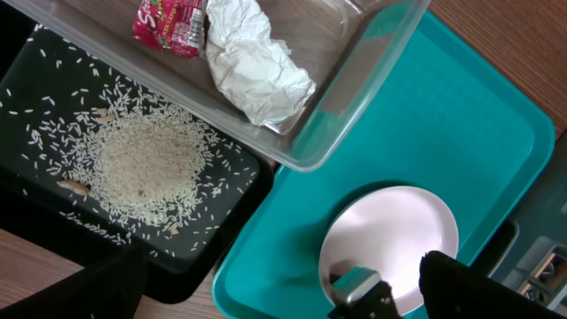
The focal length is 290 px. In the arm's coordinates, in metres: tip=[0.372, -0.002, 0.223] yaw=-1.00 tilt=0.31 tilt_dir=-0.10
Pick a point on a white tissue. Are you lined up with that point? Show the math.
White tissue: pixel (260, 81)
Spot straight below the gripper: (244, 147)
Gap right in the image ≈ 0.014 m
Gap up in the image ≈ 0.067 m
Image right, in the arm's axes = (cos(yaw), sin(yaw)) = (cos(-1.00), sin(-1.00)) = (0.540, -0.841)
Image up, in the arm's axes = (-sin(yaw), cos(yaw)) = (0.841, 0.540)
Move = gap right × image right + gap up × image up = 0.014 × (0.540, -0.841) + 0.067 × (0.841, 0.540) = (0.064, 0.024) m
New position = tip + move = (0.372, -0.002) + (0.064, 0.024) = (0.436, 0.022) m
Length of the move = √(0.064² + 0.024²) = 0.068 m
Lined up (within 0.02 m)? 0.068 ≥ 0.02, so no
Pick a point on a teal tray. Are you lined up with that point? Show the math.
Teal tray: pixel (452, 136)
Spot straight below the gripper: (244, 147)
Gap right in the image ≈ 0.257 m
Gap up in the image ≈ 0.008 m
Image right, in the arm's axes = (cos(yaw), sin(yaw)) = (cos(-1.00), sin(-1.00)) = (0.540, -0.841)
Image up, in the arm's axes = (-sin(yaw), cos(yaw)) = (0.841, 0.540)
Move = gap right × image right + gap up × image up = 0.257 × (0.540, -0.841) + 0.008 × (0.841, 0.540) = (0.146, -0.212) m
New position = tip + move = (0.372, -0.002) + (0.146, -0.212) = (0.518, -0.214) m
Length of the move = √(0.146² + (-0.212)²) = 0.257 m
Lined up (within 0.02 m)? 0.257 ≥ 0.02, so no
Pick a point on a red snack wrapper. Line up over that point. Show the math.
Red snack wrapper: pixel (168, 23)
Spot straight below the gripper: (244, 147)
Gap right in the image ≈ -0.066 m
Gap up in the image ≈ 0.117 m
Image right, in the arm's axes = (cos(yaw), sin(yaw)) = (cos(-1.00), sin(-1.00)) = (0.540, -0.841)
Image up, in the arm's axes = (-sin(yaw), cos(yaw)) = (0.841, 0.540)
Move = gap right × image right + gap up × image up = -0.066 × (0.540, -0.841) + 0.117 × (0.841, 0.540) = (0.063, 0.119) m
New position = tip + move = (0.372, -0.002) + (0.063, 0.119) = (0.435, 0.117) m
Length of the move = √(0.063² + 0.119²) = 0.135 m
Lined up before moving (within 0.02 m)? 0.135 ≥ 0.02, so no
